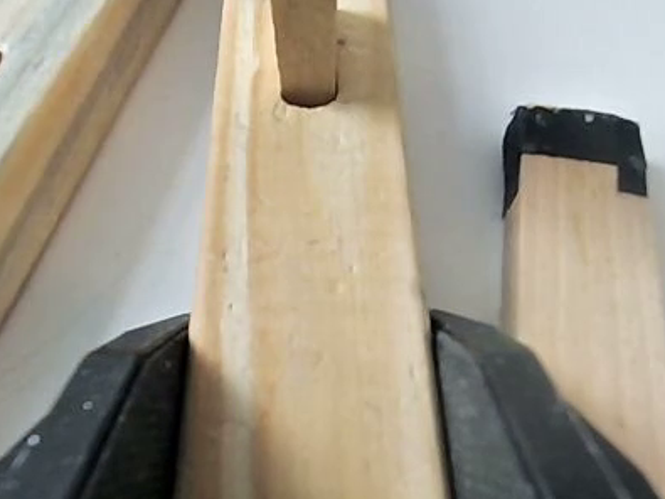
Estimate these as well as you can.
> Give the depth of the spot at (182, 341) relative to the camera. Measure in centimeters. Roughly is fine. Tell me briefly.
Somewhere near 8 centimeters.
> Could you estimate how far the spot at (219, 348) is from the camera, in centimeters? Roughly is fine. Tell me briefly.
8 centimeters from the camera.
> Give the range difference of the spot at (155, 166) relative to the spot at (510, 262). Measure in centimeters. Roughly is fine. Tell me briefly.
Roughly 2 centimeters farther from the camera.
